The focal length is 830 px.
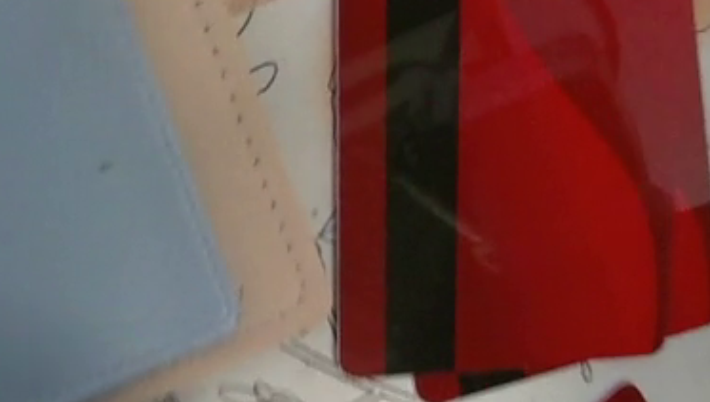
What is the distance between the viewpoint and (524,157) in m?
0.124

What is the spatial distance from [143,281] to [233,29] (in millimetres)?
35

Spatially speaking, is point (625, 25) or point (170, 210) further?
point (625, 25)

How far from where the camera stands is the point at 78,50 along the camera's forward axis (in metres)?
0.096

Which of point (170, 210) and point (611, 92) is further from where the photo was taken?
point (611, 92)

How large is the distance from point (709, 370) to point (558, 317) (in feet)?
0.100

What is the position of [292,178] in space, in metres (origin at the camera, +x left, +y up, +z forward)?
(0.009, 0.003, 0.113)

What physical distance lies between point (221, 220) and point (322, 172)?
1.6 centimetres

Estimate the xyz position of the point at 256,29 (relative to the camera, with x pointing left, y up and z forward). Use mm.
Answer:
(13, 22, 110)

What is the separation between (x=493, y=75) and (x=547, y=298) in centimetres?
3.4

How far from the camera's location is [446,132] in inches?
4.71

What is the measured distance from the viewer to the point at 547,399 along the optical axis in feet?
0.419

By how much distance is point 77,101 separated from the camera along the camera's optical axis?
0.096m

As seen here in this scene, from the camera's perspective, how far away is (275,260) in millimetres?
110

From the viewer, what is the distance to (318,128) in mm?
114

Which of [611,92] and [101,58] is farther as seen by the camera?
[611,92]

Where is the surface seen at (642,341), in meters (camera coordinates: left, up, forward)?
(-0.044, -0.022, 0.133)

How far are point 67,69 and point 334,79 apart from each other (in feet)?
0.118

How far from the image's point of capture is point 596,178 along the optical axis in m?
0.128

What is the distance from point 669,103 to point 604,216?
0.77 inches

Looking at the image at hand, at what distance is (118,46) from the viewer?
0.322 feet
